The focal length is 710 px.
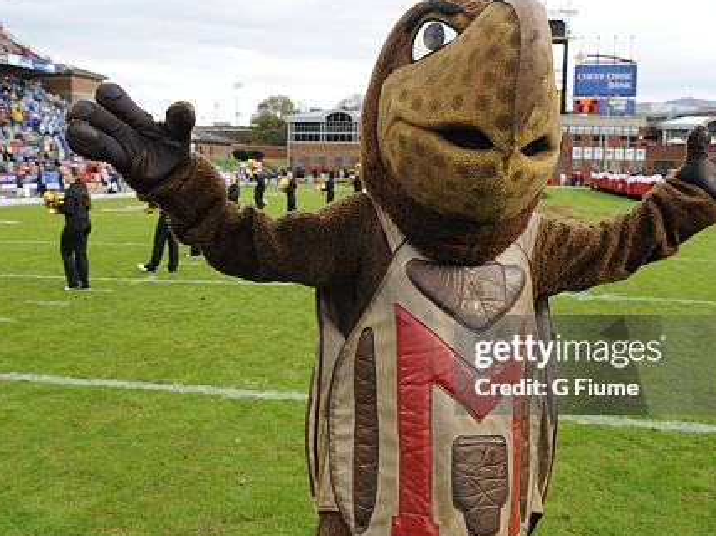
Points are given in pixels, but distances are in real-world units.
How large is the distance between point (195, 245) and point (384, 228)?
1.71 feet

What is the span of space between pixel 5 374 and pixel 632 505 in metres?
4.92

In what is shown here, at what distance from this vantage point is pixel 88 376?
593 centimetres

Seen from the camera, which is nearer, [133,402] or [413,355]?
[413,355]

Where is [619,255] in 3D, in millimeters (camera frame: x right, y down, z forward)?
(849, -41, 2301)

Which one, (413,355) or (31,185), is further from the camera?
(31,185)

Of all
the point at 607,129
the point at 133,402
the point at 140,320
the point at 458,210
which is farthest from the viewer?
the point at 607,129

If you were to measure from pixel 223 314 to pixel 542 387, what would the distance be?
6489 mm

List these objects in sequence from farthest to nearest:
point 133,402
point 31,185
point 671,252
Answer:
point 31,185 > point 133,402 > point 671,252

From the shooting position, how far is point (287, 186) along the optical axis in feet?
54.0

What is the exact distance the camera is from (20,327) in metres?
7.58

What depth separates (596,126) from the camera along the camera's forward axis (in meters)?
61.1

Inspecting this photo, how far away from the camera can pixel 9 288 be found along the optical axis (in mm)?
9717

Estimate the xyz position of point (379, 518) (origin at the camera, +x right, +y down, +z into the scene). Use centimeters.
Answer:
(6, 66, 188)

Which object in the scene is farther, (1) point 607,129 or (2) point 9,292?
(1) point 607,129

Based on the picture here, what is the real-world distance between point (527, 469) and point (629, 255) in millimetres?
783

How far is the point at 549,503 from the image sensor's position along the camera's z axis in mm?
3873

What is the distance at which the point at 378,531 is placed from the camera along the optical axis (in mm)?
1878

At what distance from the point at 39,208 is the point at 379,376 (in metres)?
24.5

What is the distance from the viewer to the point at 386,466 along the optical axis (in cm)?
189

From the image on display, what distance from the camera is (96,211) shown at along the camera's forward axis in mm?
22531

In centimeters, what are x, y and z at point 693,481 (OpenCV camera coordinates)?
(197, 126, 420)

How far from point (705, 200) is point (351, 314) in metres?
1.20
